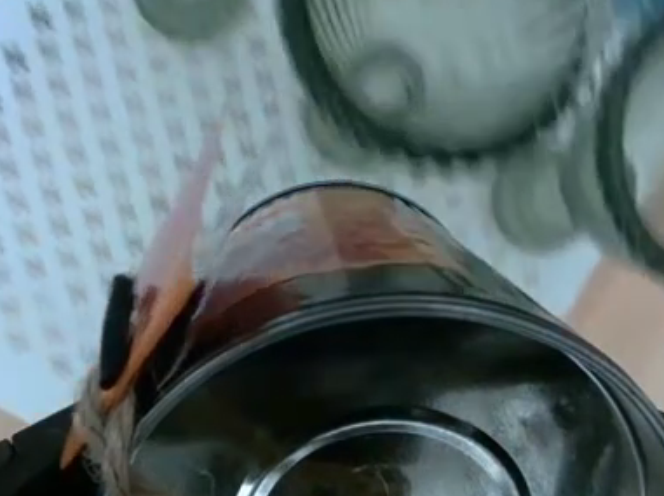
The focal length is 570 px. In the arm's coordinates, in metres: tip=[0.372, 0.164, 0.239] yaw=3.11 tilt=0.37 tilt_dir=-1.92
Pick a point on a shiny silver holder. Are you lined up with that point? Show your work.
Shiny silver holder: pixel (401, 451)
Spot straight below the gripper: (353, 398)
Gap right in the picture ≈ -0.001 m
Gap up in the picture ≈ -0.001 m
Picture right, in the arm's axes = (cos(yaw), sin(yaw)) = (cos(3.11), sin(3.11)) = (-1.000, 0.032)
Picture up, in the arm's axes = (-sin(yaw), cos(yaw)) = (-0.032, -1.000)
Move = gap right * picture right + gap up * picture up = -0.001 * (-1.000, 0.032) + (-0.001) * (-0.032, -1.000) = (0.001, 0.001) m
New position = tip + move = (0.372, 0.164) + (0.001, 0.001) = (0.373, 0.165) m
Distance to move = sqrt(0.001^2 + 0.001^2) = 0.001 m
Lined up (within 0.02 m)? 0.001 < 0.02, so yes
